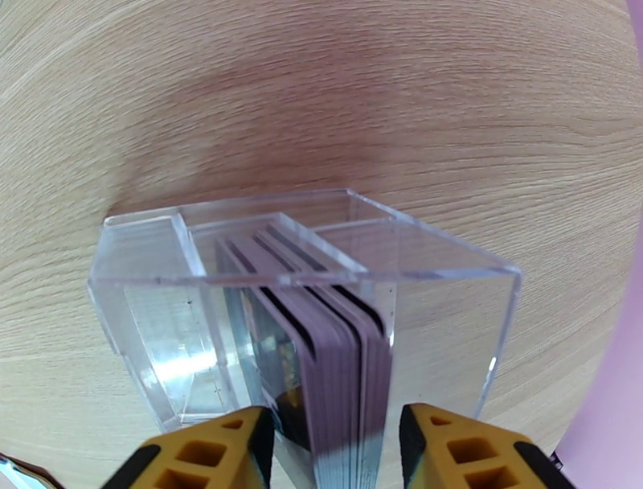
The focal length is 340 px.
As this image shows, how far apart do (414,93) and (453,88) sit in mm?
17

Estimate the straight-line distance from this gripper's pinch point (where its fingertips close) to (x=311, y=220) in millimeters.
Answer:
67

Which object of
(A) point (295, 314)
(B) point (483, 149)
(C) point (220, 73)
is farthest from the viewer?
(B) point (483, 149)

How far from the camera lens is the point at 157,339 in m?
0.12

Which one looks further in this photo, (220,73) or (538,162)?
(538,162)

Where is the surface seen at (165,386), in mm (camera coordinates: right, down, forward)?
(-78, 62, 135)

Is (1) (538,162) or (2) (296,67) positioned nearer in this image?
(2) (296,67)

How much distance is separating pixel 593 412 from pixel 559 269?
0.32 meters

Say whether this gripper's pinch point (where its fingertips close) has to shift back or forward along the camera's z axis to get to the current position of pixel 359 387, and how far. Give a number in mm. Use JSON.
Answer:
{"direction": "back", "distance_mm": 21}

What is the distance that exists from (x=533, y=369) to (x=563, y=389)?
0.08m

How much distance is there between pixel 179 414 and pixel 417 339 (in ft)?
0.41

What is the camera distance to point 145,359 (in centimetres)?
12.7

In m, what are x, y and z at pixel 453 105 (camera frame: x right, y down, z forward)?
(0.045, -0.054, 0.110)

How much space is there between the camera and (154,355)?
12.7cm

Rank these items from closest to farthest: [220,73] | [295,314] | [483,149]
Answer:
[295,314], [220,73], [483,149]

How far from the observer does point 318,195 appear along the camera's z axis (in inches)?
4.53

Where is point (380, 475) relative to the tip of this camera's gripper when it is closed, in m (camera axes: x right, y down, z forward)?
(0.032, 0.110, 0.110)

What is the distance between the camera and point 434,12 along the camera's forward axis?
95 millimetres

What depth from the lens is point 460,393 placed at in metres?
0.17

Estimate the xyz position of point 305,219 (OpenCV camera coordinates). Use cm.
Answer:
(-0.9, -1.1, 11.7)

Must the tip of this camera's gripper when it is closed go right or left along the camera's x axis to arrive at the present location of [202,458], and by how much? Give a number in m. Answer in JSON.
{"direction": "left", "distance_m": 0.036}

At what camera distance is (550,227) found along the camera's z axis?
0.464 ft

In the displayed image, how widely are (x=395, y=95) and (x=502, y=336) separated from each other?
0.13 m

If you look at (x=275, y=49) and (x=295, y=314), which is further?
(x=275, y=49)

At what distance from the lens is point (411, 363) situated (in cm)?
15.5

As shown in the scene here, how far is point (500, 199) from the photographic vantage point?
12.9 cm

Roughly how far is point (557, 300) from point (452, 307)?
8.0 cm
